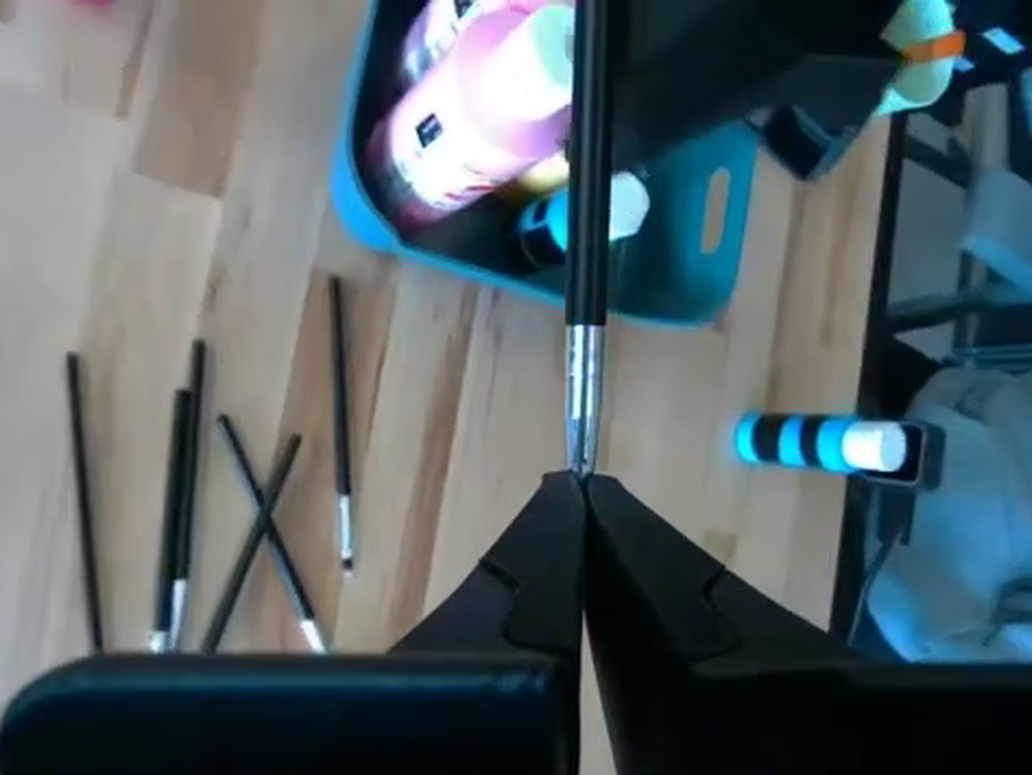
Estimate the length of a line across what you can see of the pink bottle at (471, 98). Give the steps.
Actual size: about 4.4 cm
Endpoints: (446, 58), (518, 175)
Size in pixels = sqrt((518 - 446)^2 + (175 - 58)^2) = 137 px
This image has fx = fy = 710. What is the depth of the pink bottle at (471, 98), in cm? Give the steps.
Depth = focal length * actual size / size in pixels = 710 * 4.4 / 137 = 22.8 cm
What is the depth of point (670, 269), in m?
0.393
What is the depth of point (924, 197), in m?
1.959
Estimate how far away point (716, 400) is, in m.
0.458
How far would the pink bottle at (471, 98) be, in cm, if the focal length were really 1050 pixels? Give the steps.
Depth = focal length * actual size / size in pixels = 1050 * 4.4 / 137 = 33.7 cm
